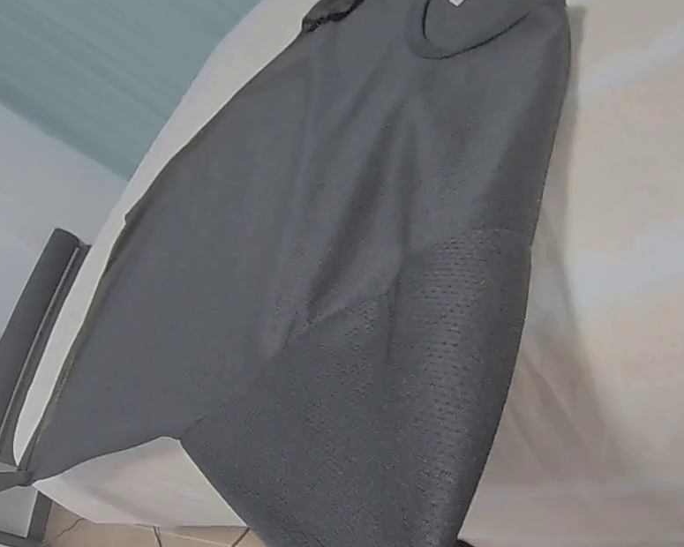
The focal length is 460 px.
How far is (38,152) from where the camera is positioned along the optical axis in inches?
89.91

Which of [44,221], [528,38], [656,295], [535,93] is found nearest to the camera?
[656,295]

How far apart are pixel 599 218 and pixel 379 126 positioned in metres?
0.123

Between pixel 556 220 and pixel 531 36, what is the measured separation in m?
0.091

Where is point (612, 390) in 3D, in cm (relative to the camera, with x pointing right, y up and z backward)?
(7.2, -2.9, -10.6)

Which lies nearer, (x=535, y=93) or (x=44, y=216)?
(x=535, y=93)

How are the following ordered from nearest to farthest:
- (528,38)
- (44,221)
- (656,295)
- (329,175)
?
(656,295) → (528,38) → (329,175) → (44,221)

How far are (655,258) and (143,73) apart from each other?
96.34 inches

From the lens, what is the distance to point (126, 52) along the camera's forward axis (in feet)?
6.574

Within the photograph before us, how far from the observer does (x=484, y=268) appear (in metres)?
0.120

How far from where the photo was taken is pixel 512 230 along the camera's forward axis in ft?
0.408

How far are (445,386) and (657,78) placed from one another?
11.9cm

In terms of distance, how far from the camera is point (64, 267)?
2237 mm

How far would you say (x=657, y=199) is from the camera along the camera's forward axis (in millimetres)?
105

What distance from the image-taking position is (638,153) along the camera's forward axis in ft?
0.378

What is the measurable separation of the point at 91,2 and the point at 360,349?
2.336m

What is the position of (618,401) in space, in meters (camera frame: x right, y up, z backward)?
(0.074, -0.032, -0.106)

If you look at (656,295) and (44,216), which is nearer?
(656,295)

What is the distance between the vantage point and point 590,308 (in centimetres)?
11.2

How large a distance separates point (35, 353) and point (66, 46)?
1458 millimetres

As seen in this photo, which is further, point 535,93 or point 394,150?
point 394,150

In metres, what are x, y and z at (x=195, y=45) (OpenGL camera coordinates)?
(-0.655, 1.022, -1.959)

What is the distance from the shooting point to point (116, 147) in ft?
8.070
